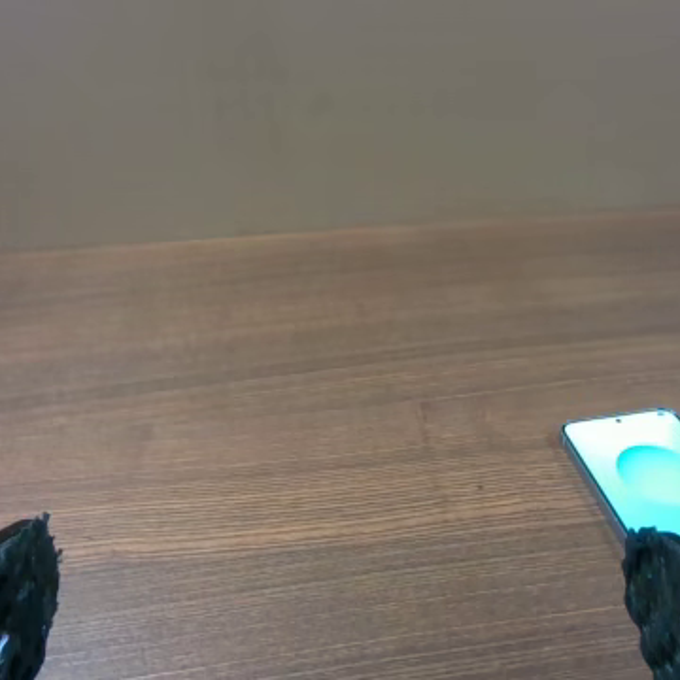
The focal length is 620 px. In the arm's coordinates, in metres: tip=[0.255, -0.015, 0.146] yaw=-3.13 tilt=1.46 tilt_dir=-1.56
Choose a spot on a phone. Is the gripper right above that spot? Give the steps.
Phone: at (663, 484)
Spot straight below the gripper: below the image
Error right in the image ≈ 0.148 m
Error up in the image ≈ 0.155 m
Image right, in the arm's axes = (cos(yaw), sin(yaw)) = (cos(-3.13), sin(-3.13)) = (-1.000, -0.012)
Image up, in the arm's axes = (-sin(yaw), cos(yaw)) = (0.012, -1.000)
Move = error right · image right + error up · image up = 0.148 · (-1.000, -0.012) + 0.155 · (0.012, -1.000) = (-0.146, -0.157) m
Target = tip + move = (0.255, -0.015) + (-0.146, -0.157) = (0.109, -0.172) m
Distance to move = √((-0.146)² + (-0.157)²) = 0.214 m
Lined up (within 0.02 m)? 0.214 ≥ 0.02, so no
